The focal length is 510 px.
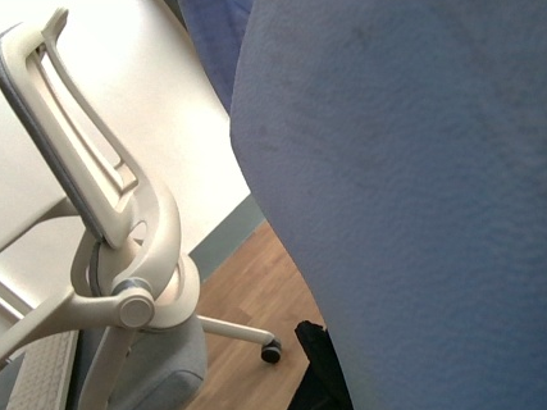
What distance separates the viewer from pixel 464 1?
0.108 metres

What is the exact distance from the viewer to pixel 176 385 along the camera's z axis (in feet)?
2.157

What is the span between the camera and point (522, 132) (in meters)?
0.103

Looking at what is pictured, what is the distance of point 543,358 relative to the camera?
3.68 inches

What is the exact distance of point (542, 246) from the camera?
0.319 feet

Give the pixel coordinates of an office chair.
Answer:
[106,274]
